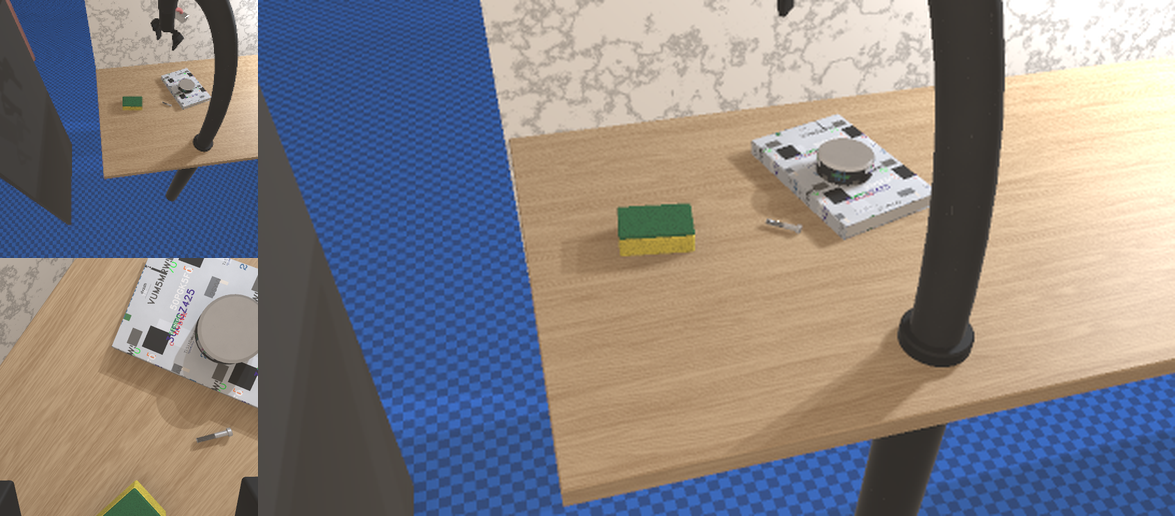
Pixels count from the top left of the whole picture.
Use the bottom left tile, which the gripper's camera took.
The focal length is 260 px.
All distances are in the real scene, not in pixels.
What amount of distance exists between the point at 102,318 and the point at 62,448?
21.2 centimetres

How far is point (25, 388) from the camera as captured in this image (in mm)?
418

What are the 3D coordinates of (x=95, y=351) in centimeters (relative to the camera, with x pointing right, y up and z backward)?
(-5.1, 5.5, -40.3)

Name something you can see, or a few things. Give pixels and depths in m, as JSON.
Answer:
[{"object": "book", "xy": [181, 306], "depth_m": 0.363}, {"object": "can", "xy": [231, 329], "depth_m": 0.323}, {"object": "bolt", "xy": [215, 435], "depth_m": 0.378}]

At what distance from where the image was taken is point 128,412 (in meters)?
0.401

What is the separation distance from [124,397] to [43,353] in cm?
14.4

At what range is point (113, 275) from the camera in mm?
397

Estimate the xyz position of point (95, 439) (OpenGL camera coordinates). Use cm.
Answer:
(-5.2, -8.0, -40.8)

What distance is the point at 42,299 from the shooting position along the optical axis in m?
0.780

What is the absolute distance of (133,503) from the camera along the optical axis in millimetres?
368

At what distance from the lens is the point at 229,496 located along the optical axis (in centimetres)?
38.8

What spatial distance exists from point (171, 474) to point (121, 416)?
11.4cm

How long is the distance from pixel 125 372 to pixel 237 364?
0.516ft

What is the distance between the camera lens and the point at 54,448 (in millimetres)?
416

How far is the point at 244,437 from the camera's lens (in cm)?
38.3
